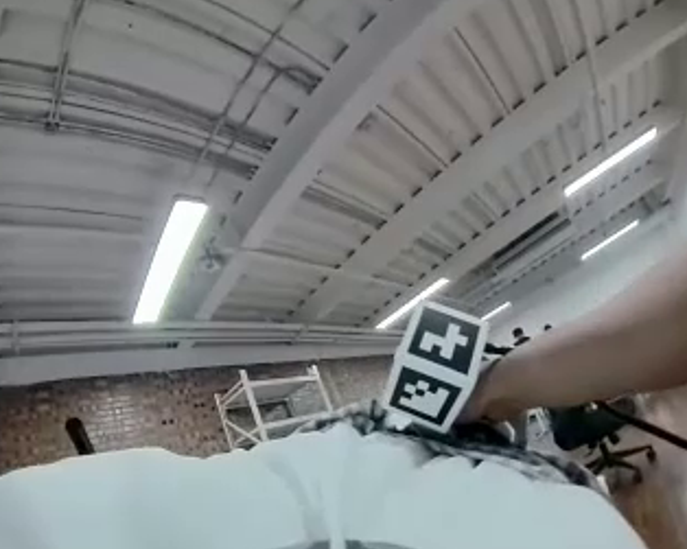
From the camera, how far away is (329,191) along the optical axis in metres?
2.907

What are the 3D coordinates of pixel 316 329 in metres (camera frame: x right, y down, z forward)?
(-0.337, 0.664, 4.063)

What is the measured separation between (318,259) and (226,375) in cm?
160.8

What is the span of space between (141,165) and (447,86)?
219.2 cm

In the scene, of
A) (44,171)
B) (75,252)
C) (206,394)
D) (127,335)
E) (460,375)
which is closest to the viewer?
(460,375)

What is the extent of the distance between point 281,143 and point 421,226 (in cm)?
164.7

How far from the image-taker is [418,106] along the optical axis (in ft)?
8.310

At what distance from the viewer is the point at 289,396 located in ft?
11.850

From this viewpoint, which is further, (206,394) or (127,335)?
(206,394)

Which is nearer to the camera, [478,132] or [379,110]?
[379,110]

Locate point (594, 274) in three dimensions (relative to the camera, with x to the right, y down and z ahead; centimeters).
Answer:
(402.0, -22.9, 480.4)

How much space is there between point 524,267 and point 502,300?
2.380ft

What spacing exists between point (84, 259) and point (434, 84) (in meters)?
2.893

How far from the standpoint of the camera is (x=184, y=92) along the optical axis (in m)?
1.786

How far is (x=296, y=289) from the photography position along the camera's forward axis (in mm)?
3890

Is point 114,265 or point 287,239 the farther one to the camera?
point 287,239

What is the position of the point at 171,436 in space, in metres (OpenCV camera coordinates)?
(-1.578, 1.389, 2.505)

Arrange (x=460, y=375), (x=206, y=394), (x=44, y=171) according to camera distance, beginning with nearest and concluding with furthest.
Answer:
(x=460, y=375)
(x=44, y=171)
(x=206, y=394)

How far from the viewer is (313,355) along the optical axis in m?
4.298

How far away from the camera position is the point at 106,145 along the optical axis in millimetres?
1752

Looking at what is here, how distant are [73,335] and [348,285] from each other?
2.776 m

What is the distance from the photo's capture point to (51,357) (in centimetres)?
223.4

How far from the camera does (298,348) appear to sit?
4.245 meters
